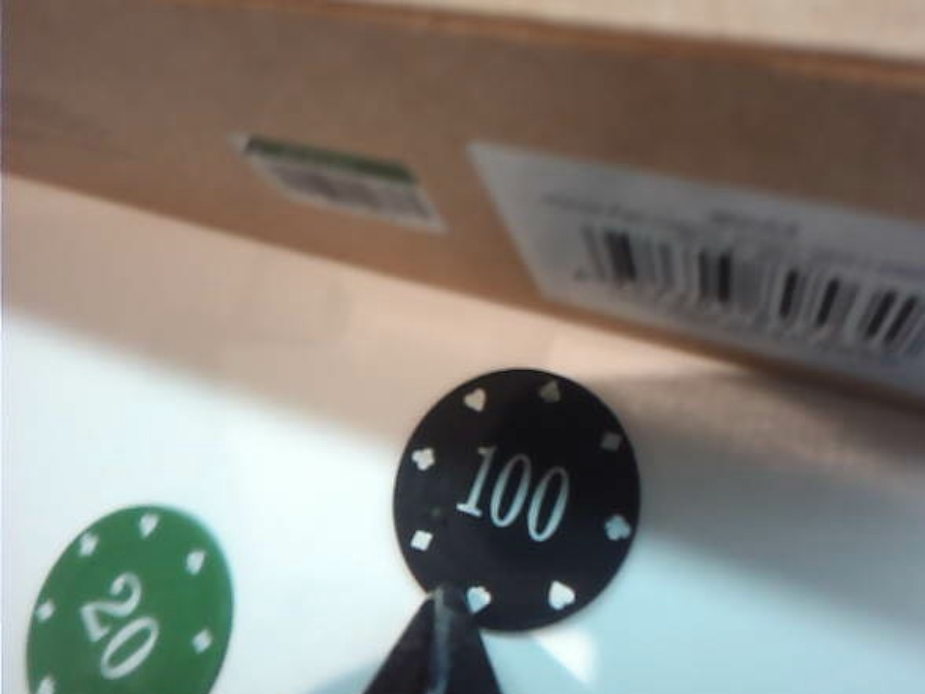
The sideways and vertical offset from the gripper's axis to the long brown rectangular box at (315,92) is 0.5 inches to the left and 2.5 inches up.
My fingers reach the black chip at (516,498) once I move 0.4 inches to the right, 0.1 inches up and 0.7 inches forward.
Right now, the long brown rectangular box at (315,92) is 2.6 inches from the gripper tips.
